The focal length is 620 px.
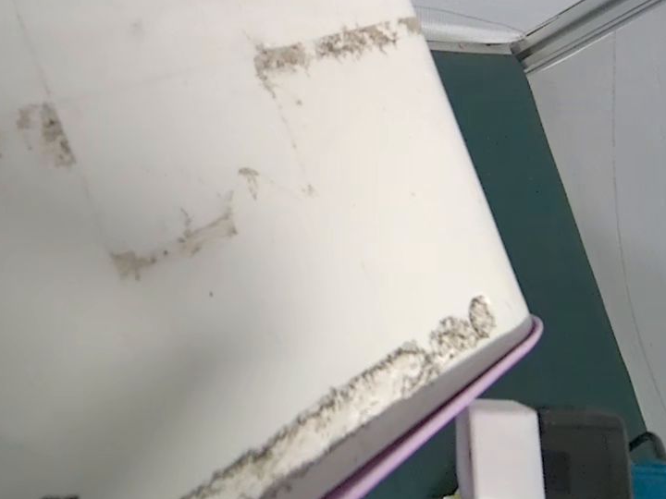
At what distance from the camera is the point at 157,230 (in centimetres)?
11.7

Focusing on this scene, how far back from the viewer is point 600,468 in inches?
8.09

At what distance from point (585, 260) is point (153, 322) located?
0.606 metres

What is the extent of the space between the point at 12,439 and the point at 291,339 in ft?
0.188

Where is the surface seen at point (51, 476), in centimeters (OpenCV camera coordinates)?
(-4.5, 3.4, 9.7)

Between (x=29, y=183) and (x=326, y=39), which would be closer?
(x=29, y=183)

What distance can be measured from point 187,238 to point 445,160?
3.40 inches

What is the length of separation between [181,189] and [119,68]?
0.026 meters

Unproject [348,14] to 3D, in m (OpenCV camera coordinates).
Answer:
(0.003, -0.060, 0.166)

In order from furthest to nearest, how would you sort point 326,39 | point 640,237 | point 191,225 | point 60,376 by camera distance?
point 640,237
point 326,39
point 191,225
point 60,376

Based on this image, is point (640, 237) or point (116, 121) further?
point (640, 237)

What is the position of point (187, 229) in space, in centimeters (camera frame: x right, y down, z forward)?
(-3.0, -0.4, 12.2)

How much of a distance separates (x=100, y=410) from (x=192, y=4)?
83 mm

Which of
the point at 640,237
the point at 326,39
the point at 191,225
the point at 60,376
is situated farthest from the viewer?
the point at 640,237

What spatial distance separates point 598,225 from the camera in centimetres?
67.8

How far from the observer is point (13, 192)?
100mm

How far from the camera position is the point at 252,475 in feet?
0.397

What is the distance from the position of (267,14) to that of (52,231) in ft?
0.245

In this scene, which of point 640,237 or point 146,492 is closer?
point 146,492

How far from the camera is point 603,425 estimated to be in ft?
0.692

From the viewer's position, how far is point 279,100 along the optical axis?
0.144 meters

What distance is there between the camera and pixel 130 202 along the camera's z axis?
11.4 centimetres

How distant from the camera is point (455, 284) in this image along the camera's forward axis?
171 millimetres
